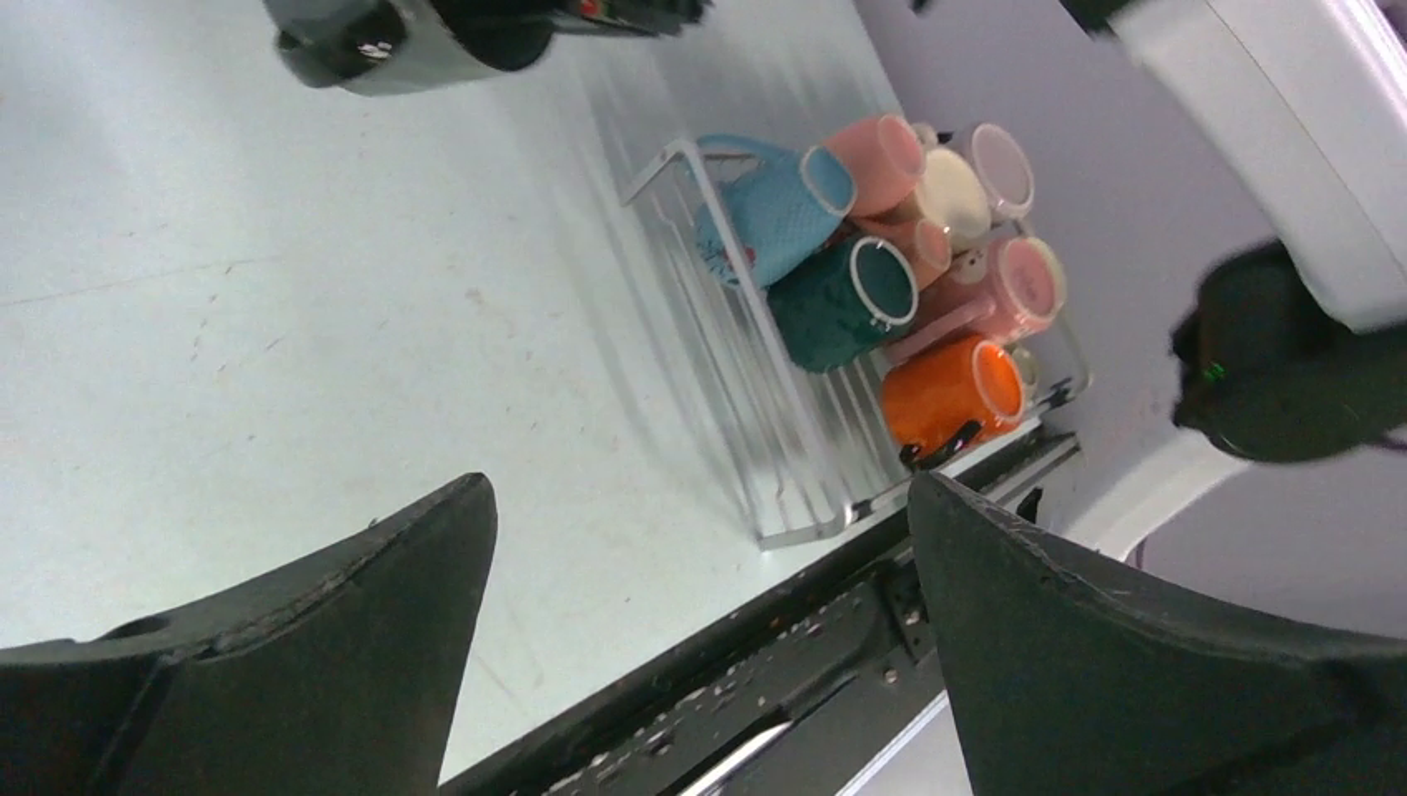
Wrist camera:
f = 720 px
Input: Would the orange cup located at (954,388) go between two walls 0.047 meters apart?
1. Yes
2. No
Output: 2
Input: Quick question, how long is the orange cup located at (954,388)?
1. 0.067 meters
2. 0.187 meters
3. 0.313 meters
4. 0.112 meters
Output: 4
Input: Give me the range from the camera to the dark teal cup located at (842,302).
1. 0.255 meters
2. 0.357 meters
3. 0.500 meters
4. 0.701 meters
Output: 3
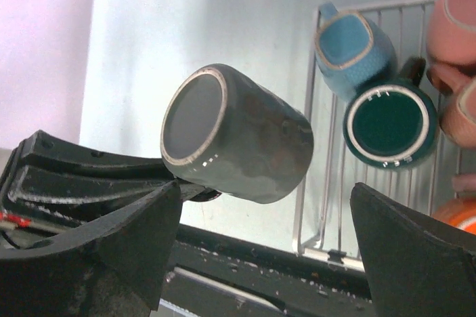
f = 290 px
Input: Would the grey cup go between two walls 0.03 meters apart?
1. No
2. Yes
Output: 1
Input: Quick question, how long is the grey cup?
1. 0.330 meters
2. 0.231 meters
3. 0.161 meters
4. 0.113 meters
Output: 4
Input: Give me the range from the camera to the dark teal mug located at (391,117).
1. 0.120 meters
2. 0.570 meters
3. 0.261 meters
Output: 3
